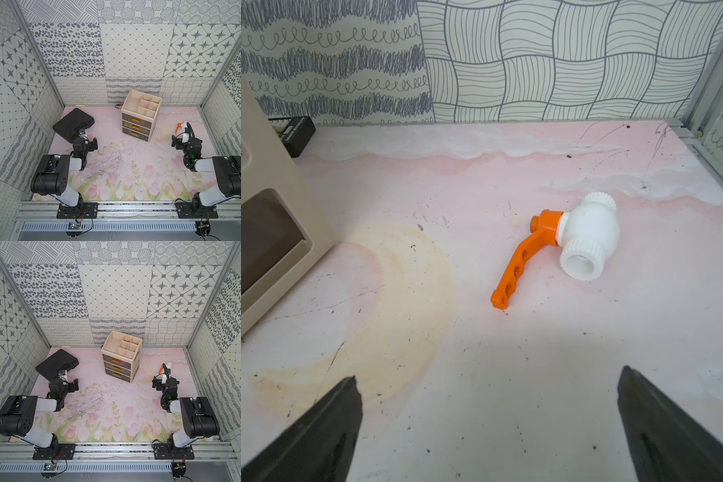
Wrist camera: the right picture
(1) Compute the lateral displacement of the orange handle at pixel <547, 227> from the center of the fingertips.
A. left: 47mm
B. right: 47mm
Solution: B
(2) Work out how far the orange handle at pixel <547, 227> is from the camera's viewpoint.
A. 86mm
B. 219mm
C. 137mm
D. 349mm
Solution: B
